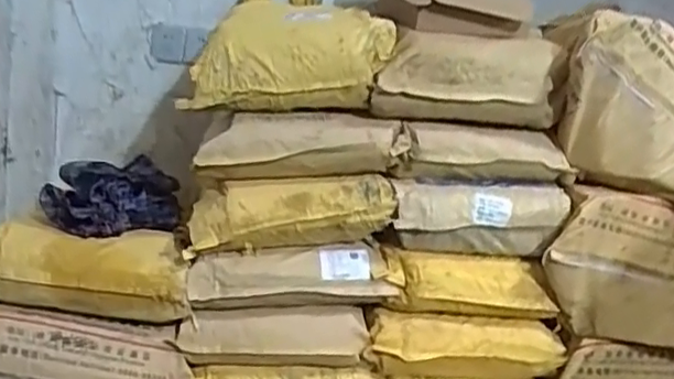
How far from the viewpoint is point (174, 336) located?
1386mm

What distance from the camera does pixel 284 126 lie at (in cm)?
129.6

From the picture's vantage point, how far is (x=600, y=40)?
1.274 metres

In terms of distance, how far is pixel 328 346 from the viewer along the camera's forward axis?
1409 mm

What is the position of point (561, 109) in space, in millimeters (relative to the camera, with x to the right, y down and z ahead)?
(458, -163, 1378)

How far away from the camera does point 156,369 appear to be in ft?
4.421

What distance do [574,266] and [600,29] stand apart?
0.466m

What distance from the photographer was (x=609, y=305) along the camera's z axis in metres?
1.388

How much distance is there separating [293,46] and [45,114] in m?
0.596

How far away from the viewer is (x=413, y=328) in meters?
1.416

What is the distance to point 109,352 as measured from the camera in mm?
1334

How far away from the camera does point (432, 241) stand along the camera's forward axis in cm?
138.5

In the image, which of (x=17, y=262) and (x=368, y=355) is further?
(x=368, y=355)

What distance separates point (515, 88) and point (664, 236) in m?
0.433

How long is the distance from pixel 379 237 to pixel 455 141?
24.9cm

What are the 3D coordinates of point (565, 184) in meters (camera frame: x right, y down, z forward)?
(0.480, -0.010, 1.418)

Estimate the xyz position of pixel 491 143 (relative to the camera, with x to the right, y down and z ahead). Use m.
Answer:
(0.318, -0.094, 1.385)

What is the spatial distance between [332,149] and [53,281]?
23.37 inches

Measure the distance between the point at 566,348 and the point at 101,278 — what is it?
3.166 ft
